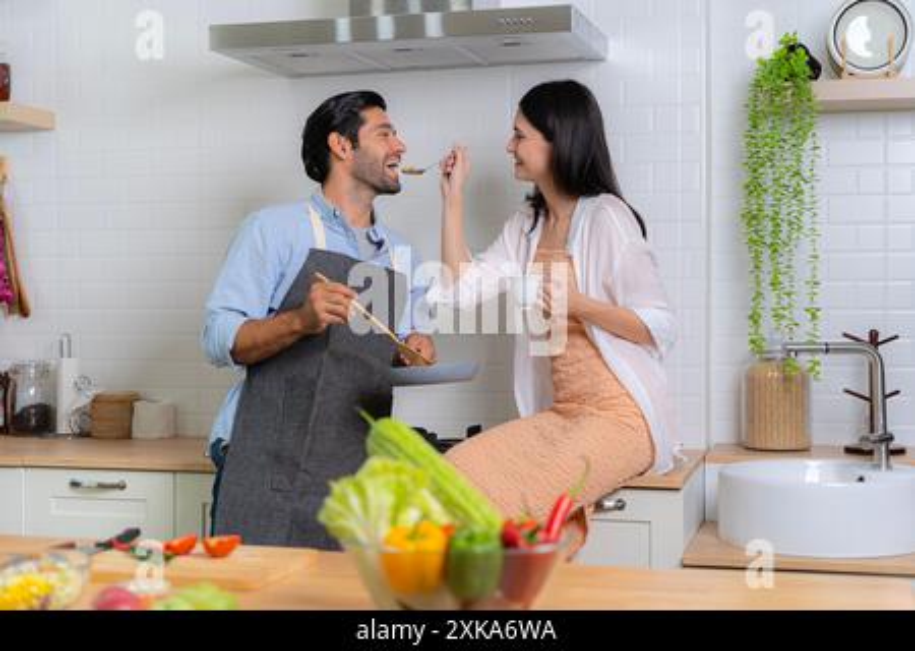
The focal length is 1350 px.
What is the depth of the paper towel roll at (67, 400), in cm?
465.8
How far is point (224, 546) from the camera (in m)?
2.14
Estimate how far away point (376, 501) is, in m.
1.60
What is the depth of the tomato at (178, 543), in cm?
215.8
